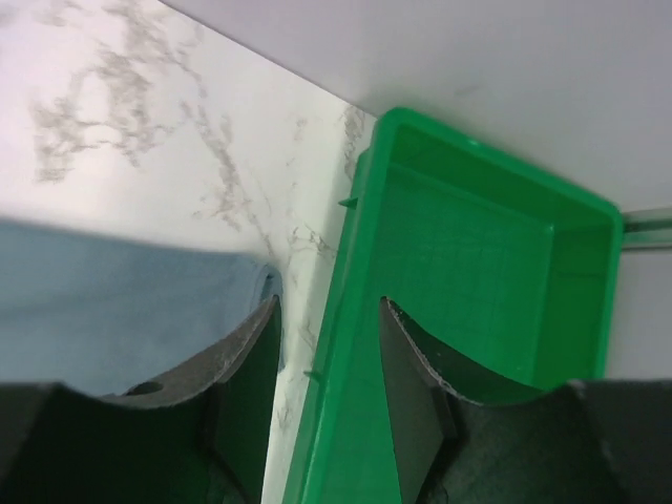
<question>Against the green tray at (498, 252), is the fabric at (101, 314) positioned right or left in this shot?</question>
<answer>left</answer>
<question>Taking the fabric at (101, 314) as the reference, is the green tray at (498, 252) closer or farther from the camera's point of view?</question>
<answer>farther</answer>
